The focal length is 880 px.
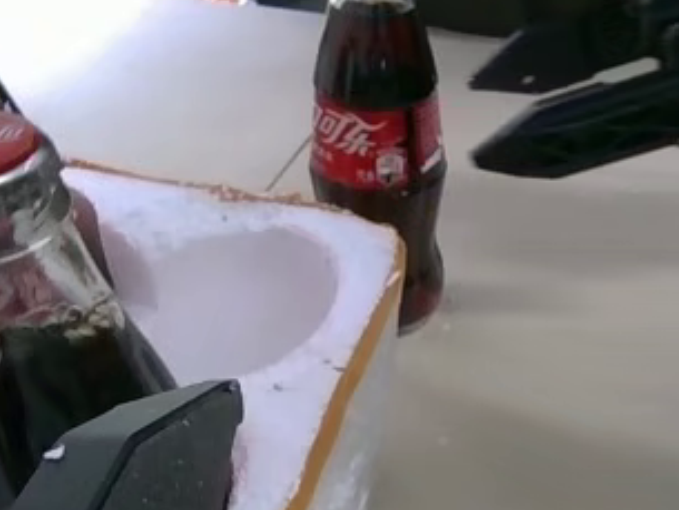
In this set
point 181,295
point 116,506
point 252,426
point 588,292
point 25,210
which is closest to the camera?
point 116,506

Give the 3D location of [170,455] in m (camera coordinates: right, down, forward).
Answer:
(-0.016, 0.019, 0.084)

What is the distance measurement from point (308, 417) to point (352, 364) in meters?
0.023

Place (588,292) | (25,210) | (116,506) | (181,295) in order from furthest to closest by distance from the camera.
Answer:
(588,292), (181,295), (25,210), (116,506)

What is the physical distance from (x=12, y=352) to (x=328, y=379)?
7.6 centimetres

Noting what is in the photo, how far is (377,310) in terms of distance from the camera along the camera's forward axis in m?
0.243

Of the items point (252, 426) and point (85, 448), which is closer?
point (85, 448)

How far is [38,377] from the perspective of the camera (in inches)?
6.80

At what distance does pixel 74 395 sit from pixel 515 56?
27.1 cm

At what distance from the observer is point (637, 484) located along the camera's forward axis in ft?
1.012

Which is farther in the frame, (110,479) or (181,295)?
(181,295)

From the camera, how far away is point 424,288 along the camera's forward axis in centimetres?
38.4

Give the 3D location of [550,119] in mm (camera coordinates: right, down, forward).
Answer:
(76, -49, 315)

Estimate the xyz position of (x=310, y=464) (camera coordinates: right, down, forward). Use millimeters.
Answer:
(-6, 48, 200)

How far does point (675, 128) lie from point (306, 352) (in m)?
0.159

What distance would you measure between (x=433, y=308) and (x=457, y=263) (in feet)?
0.137

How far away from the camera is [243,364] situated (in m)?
0.249

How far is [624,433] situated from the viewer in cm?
33.0

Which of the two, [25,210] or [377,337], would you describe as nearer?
[25,210]

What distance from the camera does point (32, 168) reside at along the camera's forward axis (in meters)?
0.160

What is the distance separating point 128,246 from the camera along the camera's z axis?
0.295 metres

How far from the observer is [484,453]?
0.326 m

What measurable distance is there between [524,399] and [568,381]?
22 millimetres
